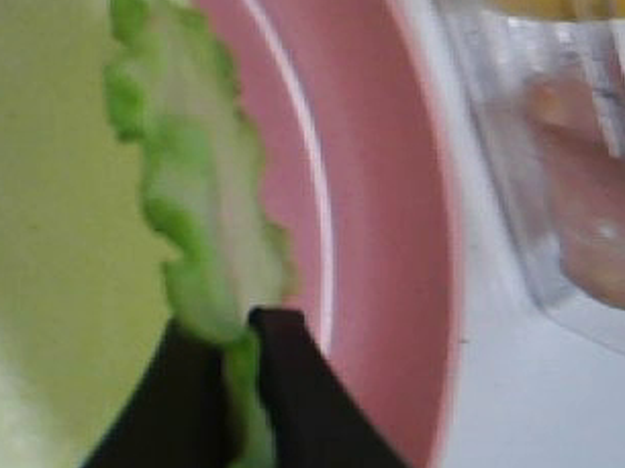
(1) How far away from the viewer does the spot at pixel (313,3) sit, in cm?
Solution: Estimated at 19.2 centimeters.
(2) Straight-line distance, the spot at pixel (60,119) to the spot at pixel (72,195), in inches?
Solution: Roughly 0.5 inches.
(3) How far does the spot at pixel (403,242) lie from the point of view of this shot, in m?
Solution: 0.213 meters or so.
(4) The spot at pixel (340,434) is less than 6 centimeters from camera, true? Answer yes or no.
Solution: no
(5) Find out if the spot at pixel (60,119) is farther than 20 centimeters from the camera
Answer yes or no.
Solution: no
